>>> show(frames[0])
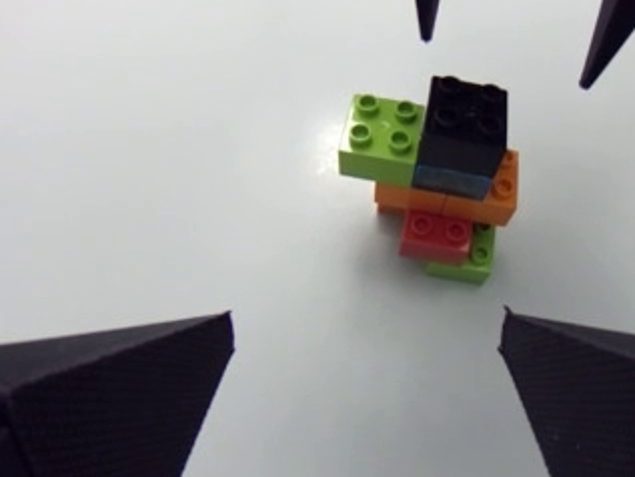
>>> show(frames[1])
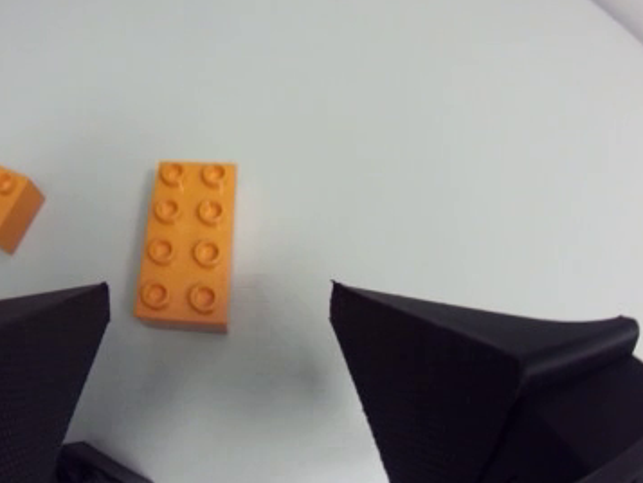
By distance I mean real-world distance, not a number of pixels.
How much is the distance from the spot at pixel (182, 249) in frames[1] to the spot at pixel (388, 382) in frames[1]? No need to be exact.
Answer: 8cm
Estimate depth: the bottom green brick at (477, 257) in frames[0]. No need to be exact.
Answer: 21cm
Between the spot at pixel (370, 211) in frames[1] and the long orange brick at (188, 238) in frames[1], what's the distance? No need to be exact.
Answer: 8cm
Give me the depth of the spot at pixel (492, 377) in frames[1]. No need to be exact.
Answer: 6cm
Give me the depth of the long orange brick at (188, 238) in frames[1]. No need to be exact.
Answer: 14cm
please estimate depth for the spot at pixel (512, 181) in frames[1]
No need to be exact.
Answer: 20cm
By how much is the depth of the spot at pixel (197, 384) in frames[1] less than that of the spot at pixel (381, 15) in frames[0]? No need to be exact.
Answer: 18cm
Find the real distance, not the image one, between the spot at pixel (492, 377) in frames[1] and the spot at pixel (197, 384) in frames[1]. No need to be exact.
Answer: 11cm
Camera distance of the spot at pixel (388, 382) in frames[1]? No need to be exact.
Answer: 9cm
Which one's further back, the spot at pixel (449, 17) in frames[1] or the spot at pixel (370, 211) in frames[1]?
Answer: The spot at pixel (449, 17) in frames[1]
